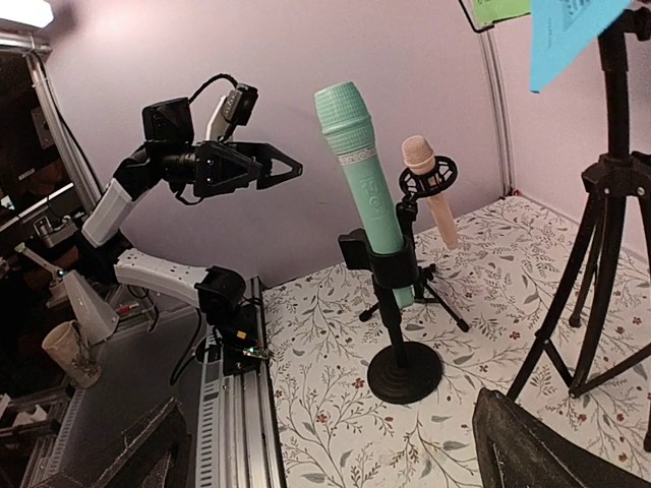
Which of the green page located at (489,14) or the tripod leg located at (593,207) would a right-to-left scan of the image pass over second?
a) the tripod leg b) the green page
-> b
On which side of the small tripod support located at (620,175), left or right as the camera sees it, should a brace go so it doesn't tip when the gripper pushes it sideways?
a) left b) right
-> b
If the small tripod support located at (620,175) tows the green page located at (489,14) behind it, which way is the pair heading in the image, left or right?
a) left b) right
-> b
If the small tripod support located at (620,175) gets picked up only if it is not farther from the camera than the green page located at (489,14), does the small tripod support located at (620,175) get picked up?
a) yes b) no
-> a
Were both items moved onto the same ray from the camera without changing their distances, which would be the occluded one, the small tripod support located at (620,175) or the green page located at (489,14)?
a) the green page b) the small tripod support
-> a
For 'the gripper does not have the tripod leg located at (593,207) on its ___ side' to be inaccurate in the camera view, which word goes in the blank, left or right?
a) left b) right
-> b
